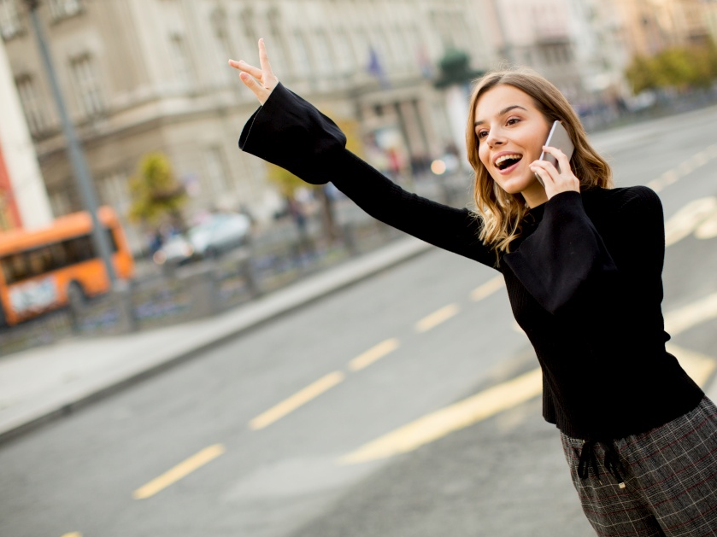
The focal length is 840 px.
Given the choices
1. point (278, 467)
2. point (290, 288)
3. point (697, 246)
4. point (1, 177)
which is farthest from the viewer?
point (290, 288)

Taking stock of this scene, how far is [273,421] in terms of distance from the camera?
8.01 m

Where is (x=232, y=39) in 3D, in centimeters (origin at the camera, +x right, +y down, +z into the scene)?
(-616, -1124, 4118)

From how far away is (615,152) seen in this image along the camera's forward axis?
1387 inches

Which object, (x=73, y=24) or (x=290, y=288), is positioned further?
(x=73, y=24)

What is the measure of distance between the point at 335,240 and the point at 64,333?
8.08 meters

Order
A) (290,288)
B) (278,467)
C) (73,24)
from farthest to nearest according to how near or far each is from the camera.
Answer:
(73,24), (290,288), (278,467)

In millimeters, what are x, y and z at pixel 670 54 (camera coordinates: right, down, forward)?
(21350, -14685, 56475)

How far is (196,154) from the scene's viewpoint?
39.5 meters

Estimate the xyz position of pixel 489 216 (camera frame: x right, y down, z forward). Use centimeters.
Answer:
(37, -15, 232)

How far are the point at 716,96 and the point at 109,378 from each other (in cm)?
4873

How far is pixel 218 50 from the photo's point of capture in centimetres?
4089

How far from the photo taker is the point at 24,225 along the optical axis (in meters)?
15.2

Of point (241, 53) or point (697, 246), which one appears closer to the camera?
point (697, 246)

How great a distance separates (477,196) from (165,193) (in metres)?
28.3

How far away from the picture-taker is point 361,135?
46.3 metres

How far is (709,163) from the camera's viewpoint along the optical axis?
68.6ft

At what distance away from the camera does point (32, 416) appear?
11207mm

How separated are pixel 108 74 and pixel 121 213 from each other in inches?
256

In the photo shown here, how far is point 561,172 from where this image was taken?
197 cm

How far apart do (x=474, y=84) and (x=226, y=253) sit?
29.1 meters

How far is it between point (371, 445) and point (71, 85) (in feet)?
106

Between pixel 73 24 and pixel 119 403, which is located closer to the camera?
pixel 119 403
